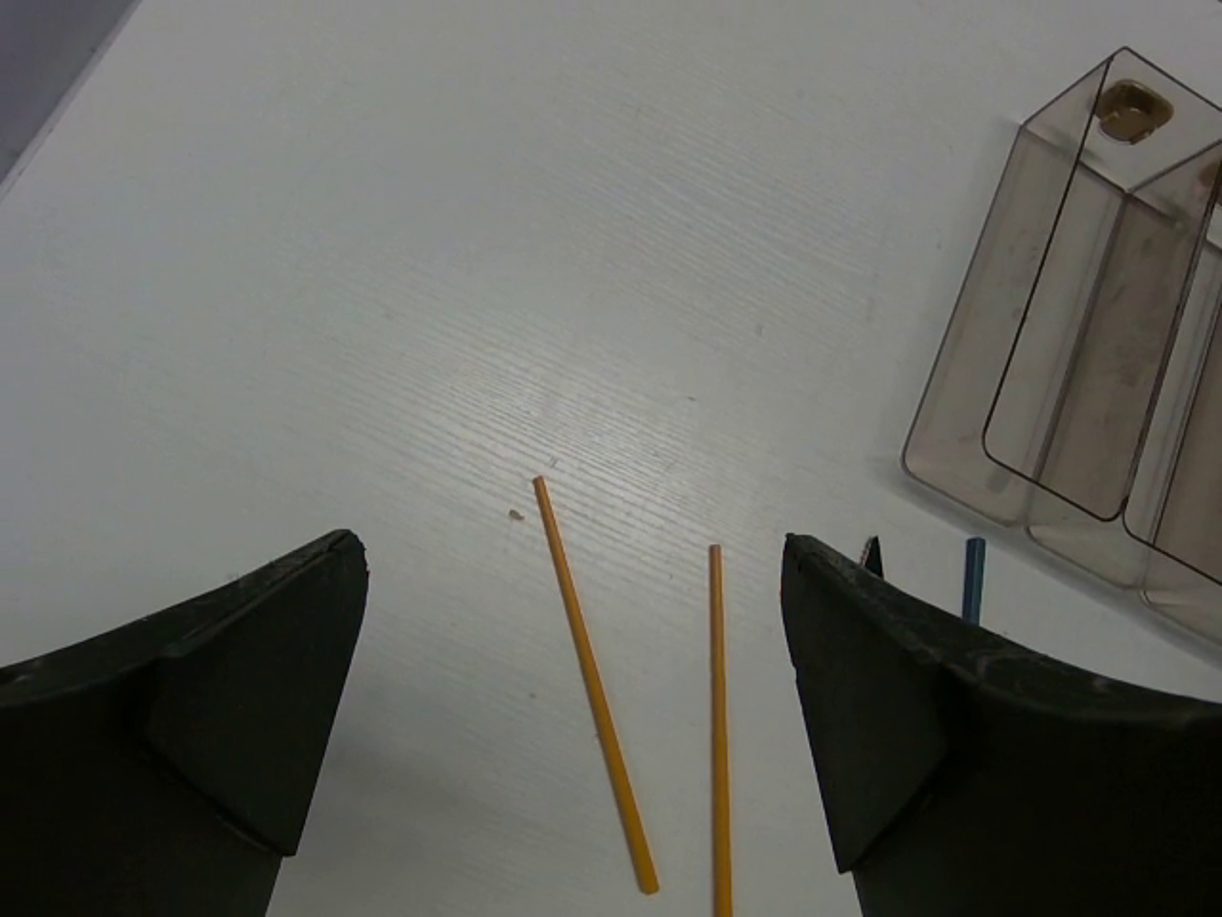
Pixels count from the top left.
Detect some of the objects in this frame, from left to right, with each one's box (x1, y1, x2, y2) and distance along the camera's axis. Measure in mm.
1. orange stick: [708, 544, 733, 917]; 341 mm
2. clear plastic container: [903, 50, 1222, 642]; 409 mm
3. blue pen: [962, 537, 985, 625]; 379 mm

